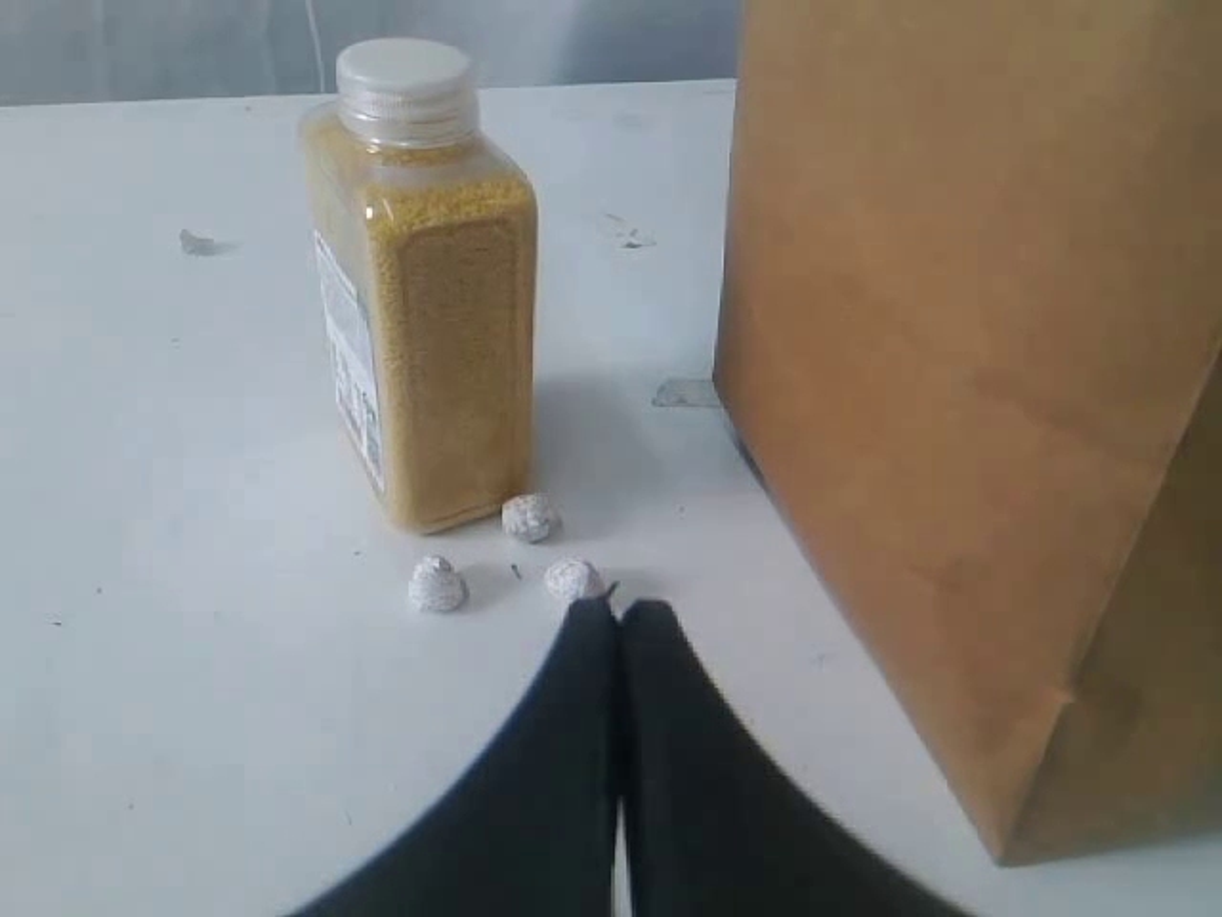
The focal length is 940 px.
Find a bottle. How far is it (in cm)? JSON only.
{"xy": [422, 209], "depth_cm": 26.5}
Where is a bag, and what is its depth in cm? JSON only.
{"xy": [969, 377], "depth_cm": 21.2}
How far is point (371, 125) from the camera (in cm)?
26.7
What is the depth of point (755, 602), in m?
0.320
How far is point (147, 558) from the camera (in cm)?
31.5
